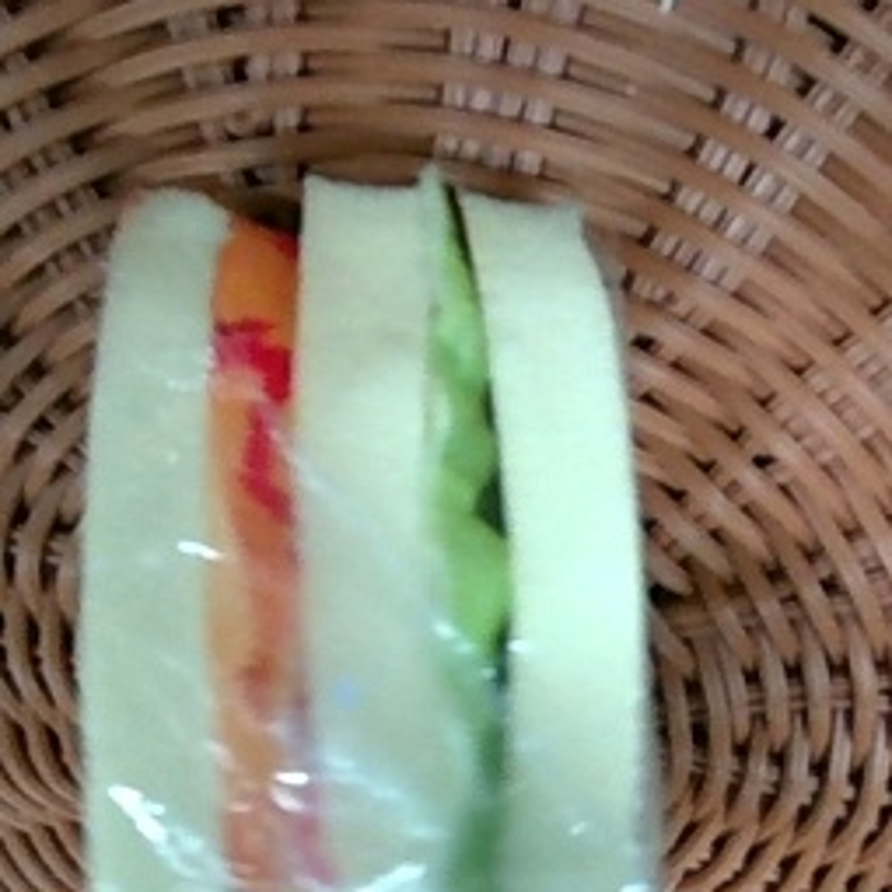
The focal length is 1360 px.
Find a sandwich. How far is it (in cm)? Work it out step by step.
Location: (379, 757)
Endpoints: (85, 794), (651, 771)
Size in the image = √((651 − 85)² + (794 − 771)²) = 566 px
Real size ≈ 5.0 cm
Depth = focal length × real size ÷ size in the image = 1360 × 5.0 ÷ 566 = 12.0 cm
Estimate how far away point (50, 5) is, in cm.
13.8
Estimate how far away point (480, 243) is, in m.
0.125
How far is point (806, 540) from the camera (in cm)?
16.1
